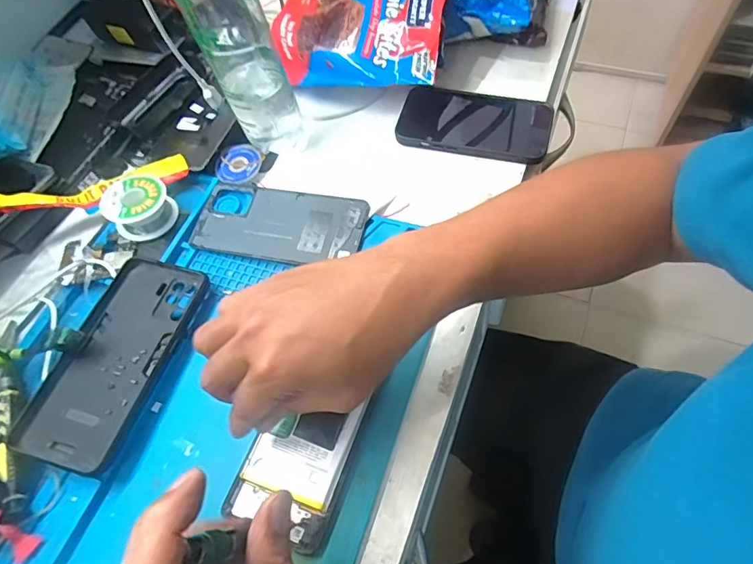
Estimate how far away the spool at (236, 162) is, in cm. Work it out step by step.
Endpoints: (216, 164), (262, 164)
Real size: about 4.5 cm
Size in pixels = 262 - 216 = 46 px
Focal length: about 470 px
Depth = focal length * real size / size in pixels = 470 * 4.5 / 46 = 46.0 cm
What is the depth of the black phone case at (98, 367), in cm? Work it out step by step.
Endpoints: (169, 265), (47, 465)
Real size: about 18.3 cm
Size in pixels = sqrt((169 - 47)^2 + (465 - 265)^2) = 234 px
Depth = focal length * real size / size in pixels = 470 * 18.3 / 234 = 36.8 cm
